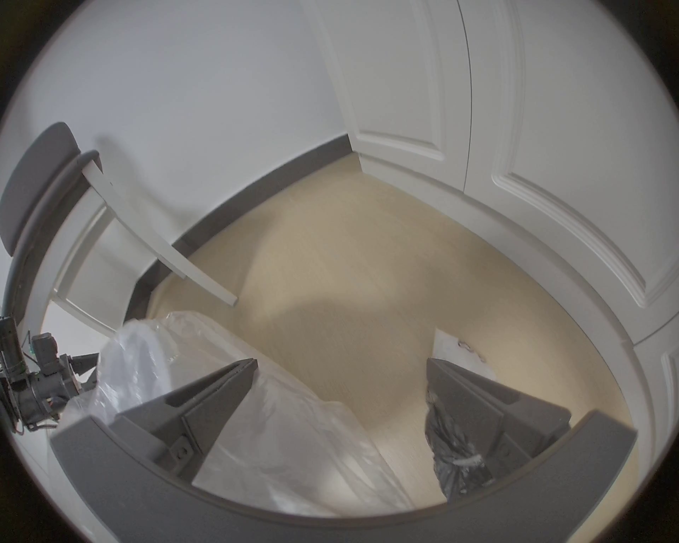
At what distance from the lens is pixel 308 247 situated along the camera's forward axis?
44.7 centimetres

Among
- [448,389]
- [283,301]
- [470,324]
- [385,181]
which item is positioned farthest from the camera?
[385,181]

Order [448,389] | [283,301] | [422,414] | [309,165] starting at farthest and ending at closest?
[309,165]
[283,301]
[422,414]
[448,389]

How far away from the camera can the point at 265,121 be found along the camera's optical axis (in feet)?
1.632

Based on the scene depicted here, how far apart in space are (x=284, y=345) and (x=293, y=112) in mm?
740

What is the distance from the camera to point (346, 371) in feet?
0.850

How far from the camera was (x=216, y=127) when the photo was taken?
431 millimetres

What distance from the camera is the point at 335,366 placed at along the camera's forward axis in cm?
26.9

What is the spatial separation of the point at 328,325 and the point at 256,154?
64.4 cm

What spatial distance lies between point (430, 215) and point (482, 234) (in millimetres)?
127

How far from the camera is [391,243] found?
0.379 metres

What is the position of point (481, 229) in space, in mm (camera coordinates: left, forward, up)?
(-282, 303, 84)

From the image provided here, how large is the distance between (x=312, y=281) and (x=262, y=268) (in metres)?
0.162

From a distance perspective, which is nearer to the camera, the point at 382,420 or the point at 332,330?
the point at 382,420

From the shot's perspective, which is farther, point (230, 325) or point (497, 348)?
point (230, 325)

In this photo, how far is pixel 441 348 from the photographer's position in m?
0.202

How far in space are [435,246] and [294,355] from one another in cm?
33.8

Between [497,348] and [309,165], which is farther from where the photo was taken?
[309,165]

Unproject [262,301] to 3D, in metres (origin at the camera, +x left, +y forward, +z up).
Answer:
(0.174, 0.390, -0.066)

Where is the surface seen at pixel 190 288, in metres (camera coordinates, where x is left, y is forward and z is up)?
(0.514, 0.520, -0.057)

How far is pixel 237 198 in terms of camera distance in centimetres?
62.6

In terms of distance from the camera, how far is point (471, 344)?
224mm

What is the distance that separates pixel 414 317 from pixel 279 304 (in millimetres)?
265
